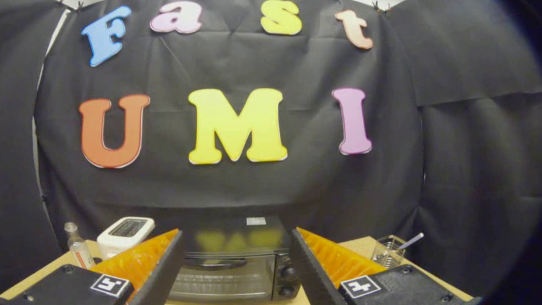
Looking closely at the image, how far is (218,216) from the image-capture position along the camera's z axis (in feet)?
2.23

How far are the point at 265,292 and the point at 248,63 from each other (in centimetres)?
83.7

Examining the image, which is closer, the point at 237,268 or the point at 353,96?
the point at 237,268

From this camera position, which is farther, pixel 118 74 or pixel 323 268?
pixel 118 74

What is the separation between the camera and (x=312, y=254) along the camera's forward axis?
0.11 m

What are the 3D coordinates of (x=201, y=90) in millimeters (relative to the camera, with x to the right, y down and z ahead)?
(-246, -259, 713)

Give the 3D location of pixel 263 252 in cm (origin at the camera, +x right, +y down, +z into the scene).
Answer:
(-0.7, 21.0, 35.0)

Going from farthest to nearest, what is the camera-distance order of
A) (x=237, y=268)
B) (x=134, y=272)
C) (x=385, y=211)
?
(x=385, y=211) → (x=237, y=268) → (x=134, y=272)

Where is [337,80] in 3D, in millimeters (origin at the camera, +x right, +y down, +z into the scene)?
(282, -331, 795)

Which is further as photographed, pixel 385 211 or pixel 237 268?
pixel 385 211

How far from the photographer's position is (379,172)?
2.649 ft

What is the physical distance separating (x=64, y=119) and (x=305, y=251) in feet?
3.24

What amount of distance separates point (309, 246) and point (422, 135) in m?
1.04

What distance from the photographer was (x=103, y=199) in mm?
589

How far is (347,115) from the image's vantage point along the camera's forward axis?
0.78 metres

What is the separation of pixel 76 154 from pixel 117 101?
298 mm

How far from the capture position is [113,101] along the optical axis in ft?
2.04

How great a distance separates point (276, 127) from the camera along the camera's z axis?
76.0cm

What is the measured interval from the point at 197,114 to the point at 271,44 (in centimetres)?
44.5

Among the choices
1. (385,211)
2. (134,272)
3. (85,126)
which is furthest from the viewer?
(385,211)

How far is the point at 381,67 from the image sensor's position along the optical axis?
0.82 metres

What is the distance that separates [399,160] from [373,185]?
18.8 cm

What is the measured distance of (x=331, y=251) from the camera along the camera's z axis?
110 millimetres
